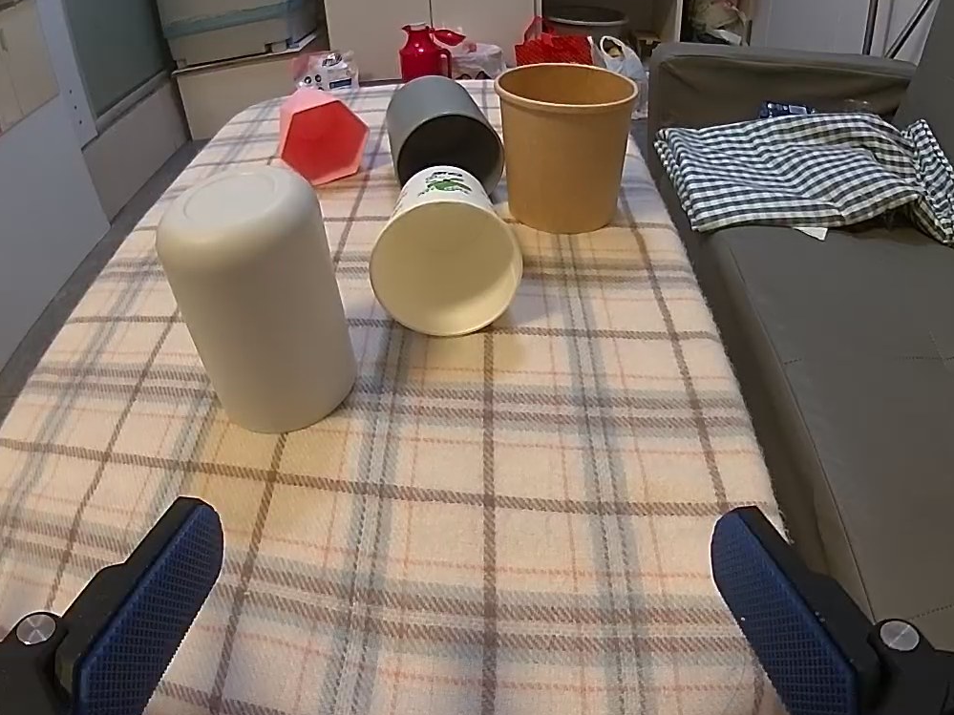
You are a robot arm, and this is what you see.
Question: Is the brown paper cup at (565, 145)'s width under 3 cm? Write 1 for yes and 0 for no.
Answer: 0

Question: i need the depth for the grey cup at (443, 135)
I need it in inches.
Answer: about 14.4 in

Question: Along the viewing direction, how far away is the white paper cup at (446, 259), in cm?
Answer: about 27.9 cm

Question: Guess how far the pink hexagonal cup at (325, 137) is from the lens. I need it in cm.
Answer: about 41.4 cm

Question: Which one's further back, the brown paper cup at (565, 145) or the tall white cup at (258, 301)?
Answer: the brown paper cup

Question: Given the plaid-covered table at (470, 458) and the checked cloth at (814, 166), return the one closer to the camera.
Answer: the plaid-covered table

